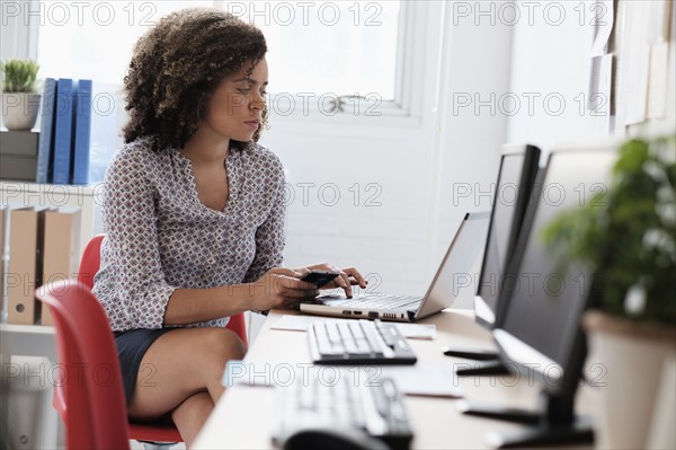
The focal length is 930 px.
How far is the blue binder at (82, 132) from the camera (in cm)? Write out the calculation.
Edges: (83, 79), (80, 184)
True size: about 32.1 cm
Size in pixels = sqrt((83 - 80)^2 + (184 - 79)^2) = 105 px
Depth = focal length * true size / size in pixels = 930 * 32.1 / 105 = 284.3 cm
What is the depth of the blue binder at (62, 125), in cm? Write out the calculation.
Edges: (65, 79), (60, 183)
True size: about 32.0 cm
Size in pixels = sqrt((65 - 60)^2 + (183 - 79)^2) = 104 px
Depth = focal length * true size / size in pixels = 930 * 32.0 / 104 = 286.2 cm
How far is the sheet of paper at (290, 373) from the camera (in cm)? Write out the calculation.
Edges: (223, 376), (458, 382)
True size: about 33.3 cm
Size in pixels = sqrt((458 - 223)^2 + (382 - 376)^2) = 235 px
Depth = focal length * true size / size in pixels = 930 * 33.3 / 235 = 131.8 cm
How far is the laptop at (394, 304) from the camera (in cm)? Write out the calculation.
Edges: (304, 313), (489, 212)
True size: about 42.6 cm
Size in pixels = sqrt((489 - 304)^2 + (313 - 212)^2) = 211 px
Depth = focal length * true size / size in pixels = 930 * 42.6 / 211 = 187.8 cm
